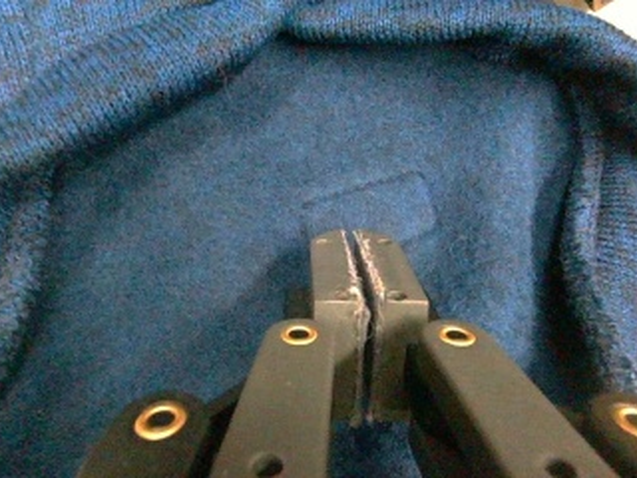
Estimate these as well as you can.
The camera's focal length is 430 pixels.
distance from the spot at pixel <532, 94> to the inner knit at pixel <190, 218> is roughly 0.091 m
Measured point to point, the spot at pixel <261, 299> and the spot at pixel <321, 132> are 0.041 m apart.
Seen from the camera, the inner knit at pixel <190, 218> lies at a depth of 0.092 m.
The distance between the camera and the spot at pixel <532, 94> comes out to 0.111 m.
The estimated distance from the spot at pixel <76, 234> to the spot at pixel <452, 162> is 0.085 m.
